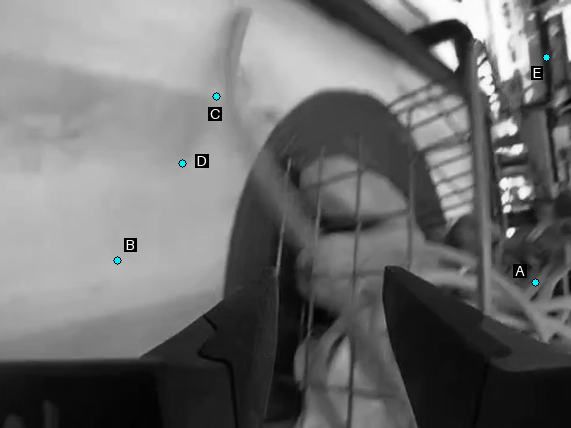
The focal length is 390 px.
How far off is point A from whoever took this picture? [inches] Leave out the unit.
11.7
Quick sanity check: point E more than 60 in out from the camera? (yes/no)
yes
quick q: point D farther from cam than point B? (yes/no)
yes
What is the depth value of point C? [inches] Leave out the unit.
8.5
